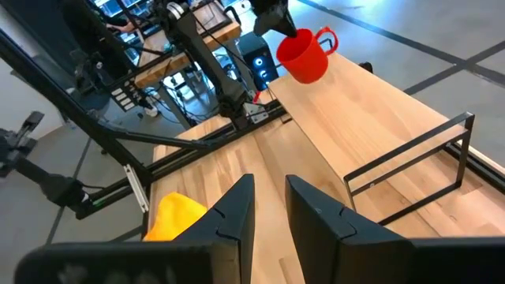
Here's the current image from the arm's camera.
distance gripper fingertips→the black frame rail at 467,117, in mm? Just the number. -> 394
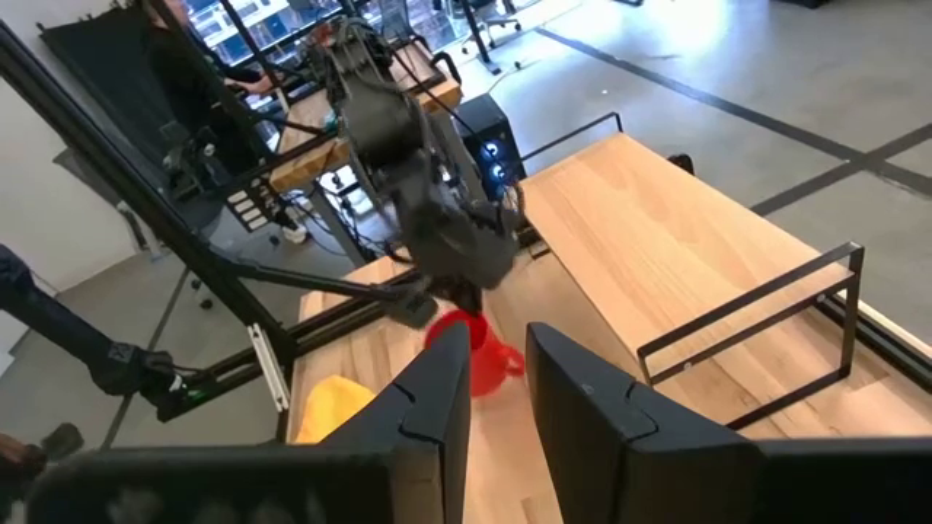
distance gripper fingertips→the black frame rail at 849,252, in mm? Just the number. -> 414
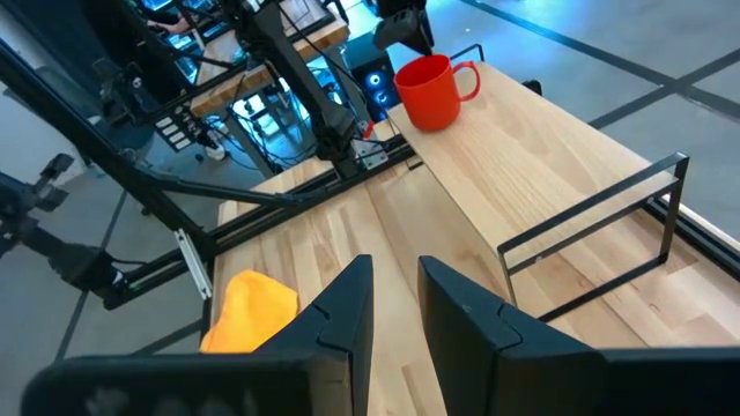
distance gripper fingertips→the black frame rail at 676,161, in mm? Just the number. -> 389
